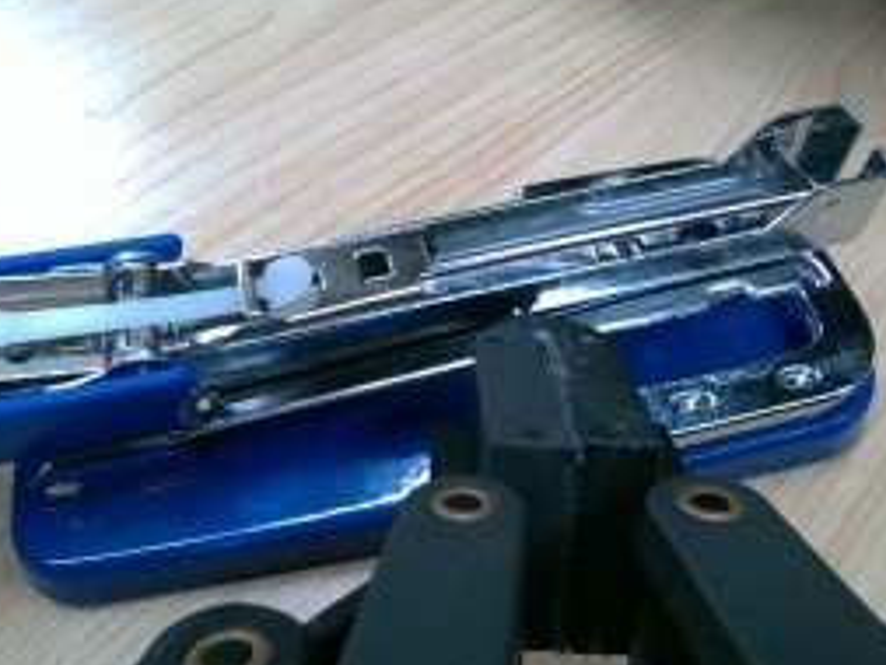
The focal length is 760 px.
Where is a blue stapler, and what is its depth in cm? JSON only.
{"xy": [208, 400], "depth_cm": 10.2}
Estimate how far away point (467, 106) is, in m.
0.173
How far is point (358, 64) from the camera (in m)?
0.181
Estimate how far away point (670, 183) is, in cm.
11.1
